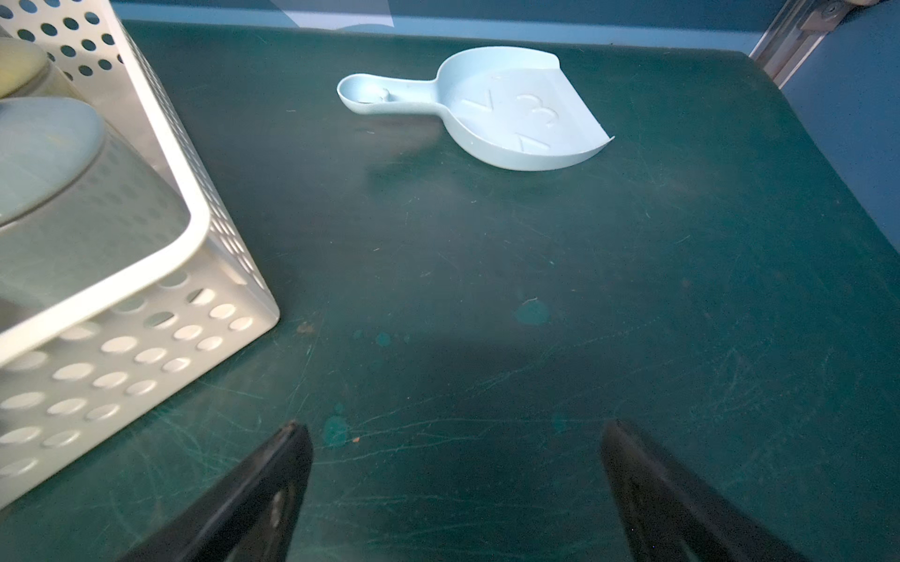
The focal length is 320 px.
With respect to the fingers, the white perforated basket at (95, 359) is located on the left.
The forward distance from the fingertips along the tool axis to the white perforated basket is 2.8 cm.
